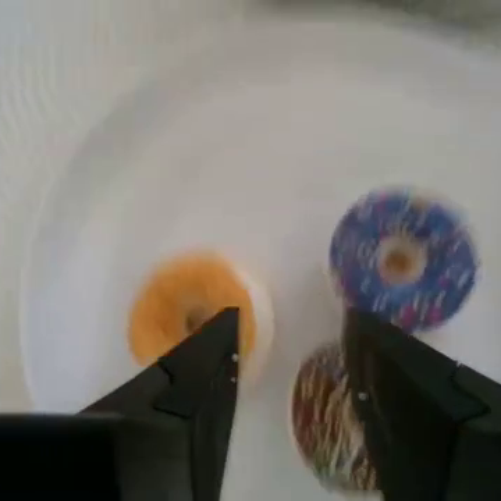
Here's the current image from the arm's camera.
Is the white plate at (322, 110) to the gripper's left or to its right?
Right.
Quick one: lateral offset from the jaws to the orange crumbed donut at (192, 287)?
Left 28 mm.
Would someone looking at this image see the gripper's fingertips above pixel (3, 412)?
Yes.
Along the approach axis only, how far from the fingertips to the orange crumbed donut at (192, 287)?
30 mm.
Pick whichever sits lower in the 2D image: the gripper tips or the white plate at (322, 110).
The gripper tips.
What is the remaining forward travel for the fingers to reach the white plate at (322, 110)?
79 mm.
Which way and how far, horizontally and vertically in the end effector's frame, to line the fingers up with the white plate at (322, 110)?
Right 16 mm / up 49 mm.
